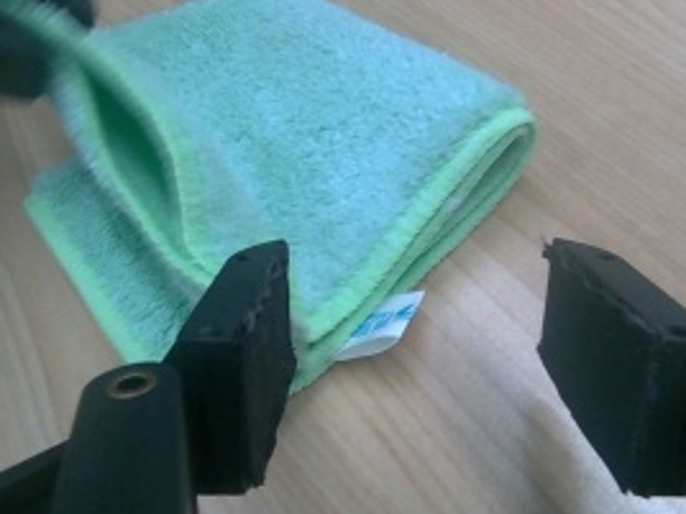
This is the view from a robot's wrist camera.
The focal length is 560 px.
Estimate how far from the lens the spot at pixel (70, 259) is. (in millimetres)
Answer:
188 mm.
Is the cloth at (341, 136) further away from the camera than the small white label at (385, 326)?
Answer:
Yes.
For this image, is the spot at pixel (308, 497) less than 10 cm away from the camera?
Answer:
No.
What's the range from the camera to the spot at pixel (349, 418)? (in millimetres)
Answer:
140 mm.
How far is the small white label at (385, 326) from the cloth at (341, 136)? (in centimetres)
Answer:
5.8 cm.
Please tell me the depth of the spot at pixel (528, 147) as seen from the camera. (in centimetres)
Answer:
15.2 cm.
